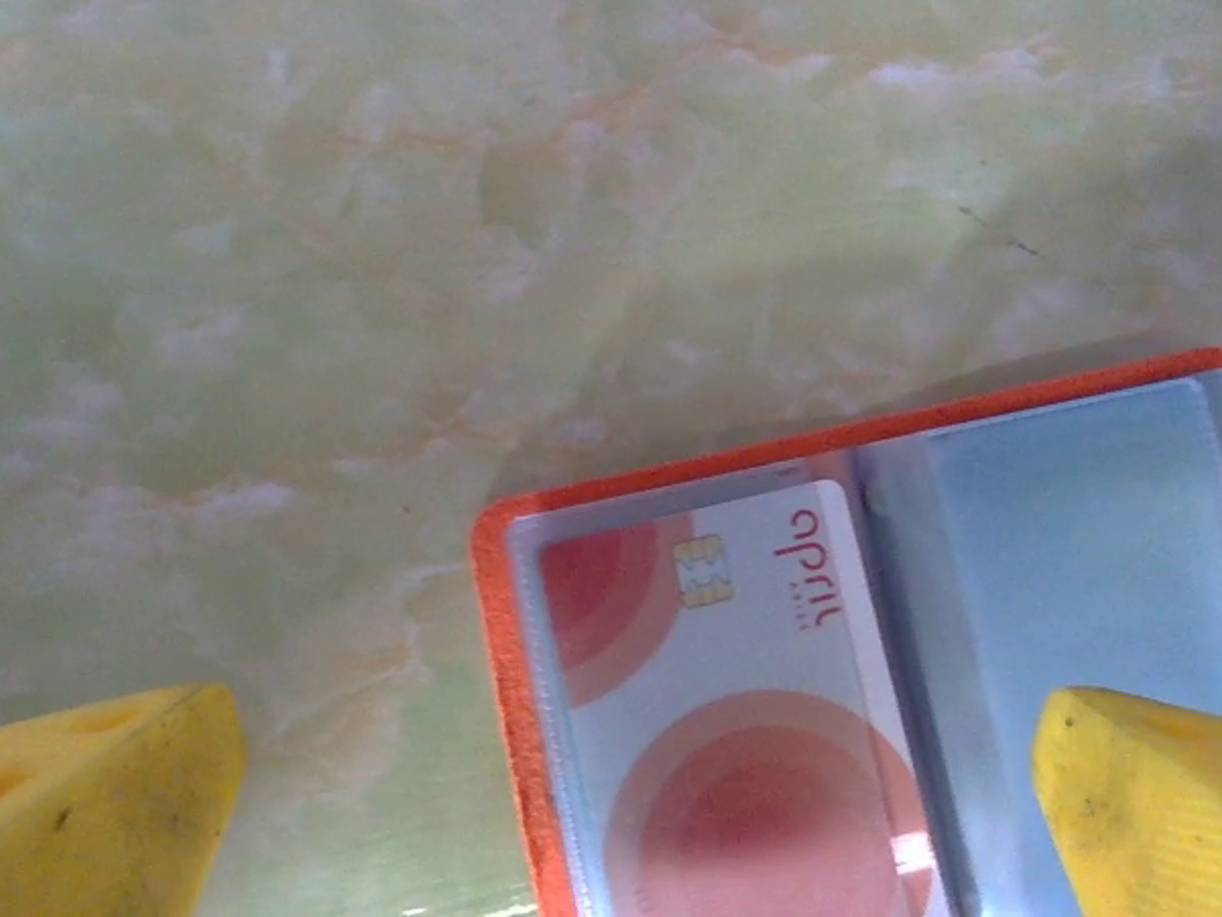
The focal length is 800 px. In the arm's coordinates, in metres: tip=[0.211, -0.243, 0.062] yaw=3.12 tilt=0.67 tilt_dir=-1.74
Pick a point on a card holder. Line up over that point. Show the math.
Card holder: pixel (1033, 552)
Spot straight below the gripper: (609, 643)
Offset right in the picture ≈ 0.074 m
Offset up in the picture ≈ 0.016 m
Picture right, in the arm's axes = (cos(yaw), sin(yaw)) = (cos(3.12), sin(3.12)) = (-1.000, 0.022)
Picture up, in the arm's axes = (-sin(yaw), cos(yaw)) = (-0.022, -1.000)
Move = offset right * picture right + offset up * picture up = 0.074 * (-1.000, 0.022) + 0.016 * (-0.022, -1.000) = (-0.074, -0.014) m
Goal = tip + move = (0.211, -0.243) + (-0.074, -0.014) = (0.137, -0.257) m
Distance to move = sqrt((-0.074)^2 + (-0.014)^2) = 0.075 m
Already lined up (within 0.02 m)? 0.075 >= 0.02, so no
